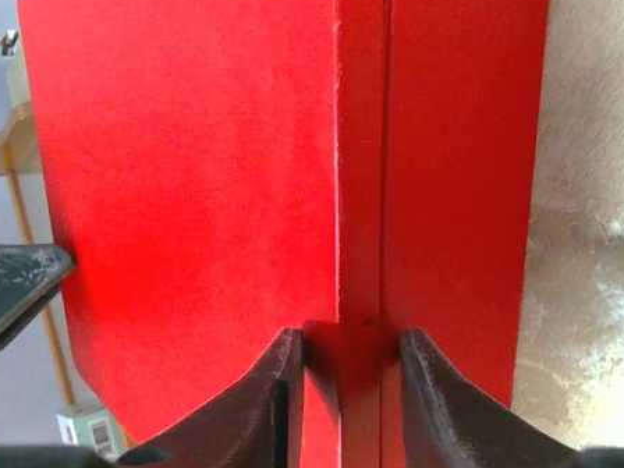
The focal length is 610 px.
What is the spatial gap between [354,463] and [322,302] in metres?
0.04

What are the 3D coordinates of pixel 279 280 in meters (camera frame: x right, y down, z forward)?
(-0.008, 0.012, 0.150)

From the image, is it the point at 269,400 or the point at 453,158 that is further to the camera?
the point at 453,158

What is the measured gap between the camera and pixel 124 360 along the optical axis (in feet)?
0.88

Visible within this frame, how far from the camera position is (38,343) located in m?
0.62

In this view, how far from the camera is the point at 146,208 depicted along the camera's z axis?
8.40 inches

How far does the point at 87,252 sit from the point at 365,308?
187mm

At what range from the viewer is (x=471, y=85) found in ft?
0.45

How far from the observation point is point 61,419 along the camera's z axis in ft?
1.56

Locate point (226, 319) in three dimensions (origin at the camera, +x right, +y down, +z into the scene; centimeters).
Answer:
(-2.5, 2.5, 17.7)

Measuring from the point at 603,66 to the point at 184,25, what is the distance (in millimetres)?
108

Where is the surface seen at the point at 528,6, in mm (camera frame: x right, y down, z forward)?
(53, -55, 146)

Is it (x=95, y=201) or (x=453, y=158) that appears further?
(x=95, y=201)

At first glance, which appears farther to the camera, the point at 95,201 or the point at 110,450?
the point at 110,450

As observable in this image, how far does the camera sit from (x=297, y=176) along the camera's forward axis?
0.14 metres

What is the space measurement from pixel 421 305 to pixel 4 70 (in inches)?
25.92

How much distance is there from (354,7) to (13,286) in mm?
248

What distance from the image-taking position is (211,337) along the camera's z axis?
0.621 ft

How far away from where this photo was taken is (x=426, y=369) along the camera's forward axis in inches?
4.30

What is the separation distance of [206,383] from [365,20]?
0.13 m

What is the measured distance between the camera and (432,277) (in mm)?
143

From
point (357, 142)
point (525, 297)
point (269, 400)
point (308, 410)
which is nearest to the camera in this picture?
point (269, 400)

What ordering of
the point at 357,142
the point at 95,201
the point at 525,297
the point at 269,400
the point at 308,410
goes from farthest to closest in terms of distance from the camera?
the point at 95,201, the point at 525,297, the point at 308,410, the point at 357,142, the point at 269,400
